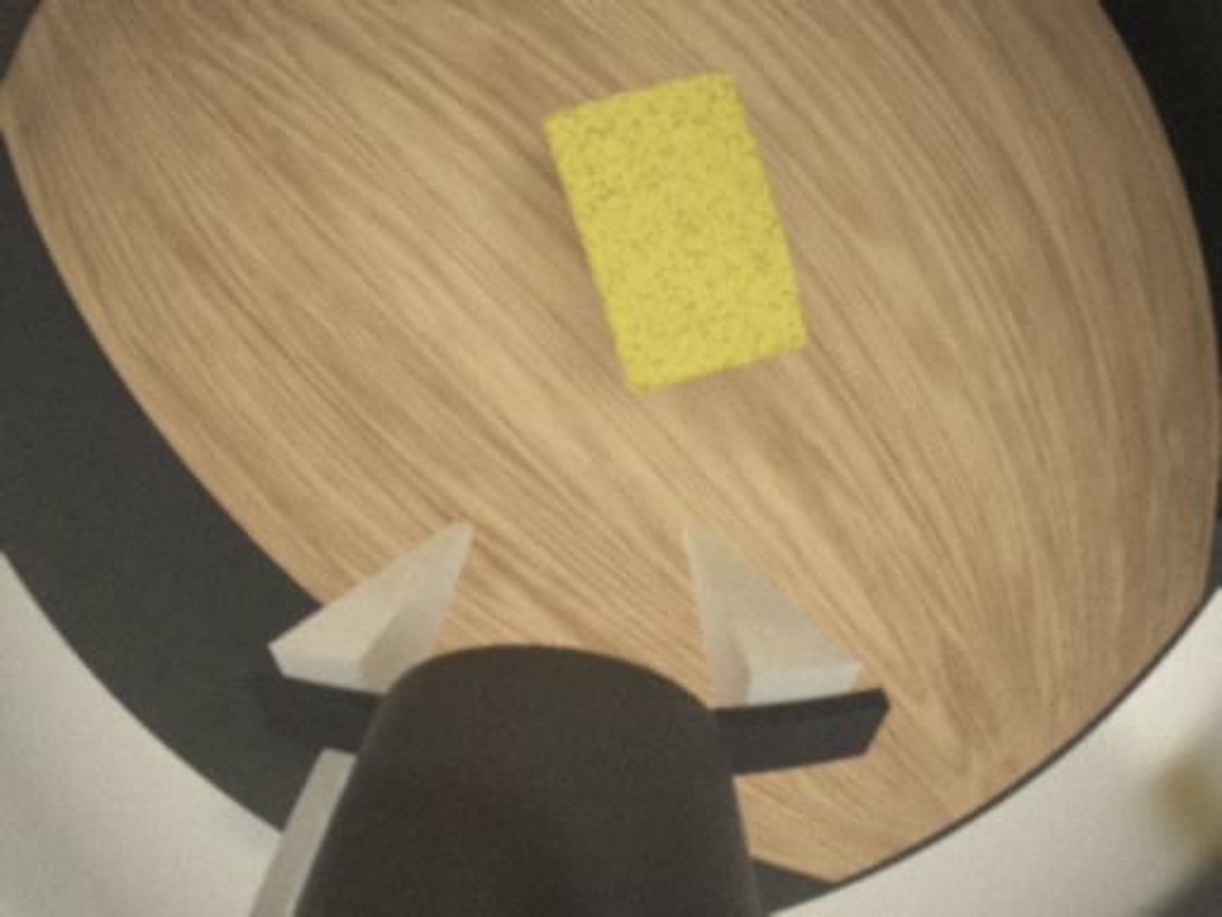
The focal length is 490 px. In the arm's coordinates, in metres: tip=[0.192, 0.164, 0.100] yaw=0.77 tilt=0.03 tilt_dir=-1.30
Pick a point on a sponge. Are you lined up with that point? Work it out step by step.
Sponge: at (679, 228)
Where the gripper would land: (589, 445)
Gap right in the image: about 0.033 m
Gap up in the image: about 0.093 m
Image right, in the arm's axes = (cos(yaw), sin(yaw)) = (cos(0.77), sin(0.77)) = (0.718, 0.696)
Image up, in the arm's axes = (-sin(yaw), cos(yaw)) = (-0.696, 0.718)
Move = gap right * image right + gap up * image up = 0.033 * (0.718, 0.696) + 0.093 * (-0.696, 0.718) = (-0.041, 0.090) m
Goal = tip + move = (0.192, 0.164) + (-0.041, 0.090) = (0.151, 0.254) m
Distance to move = sqrt((-0.041)^2 + 0.090^2) = 0.099 m
Lined up (within 0.02 m)? 0.099 >= 0.02, so no
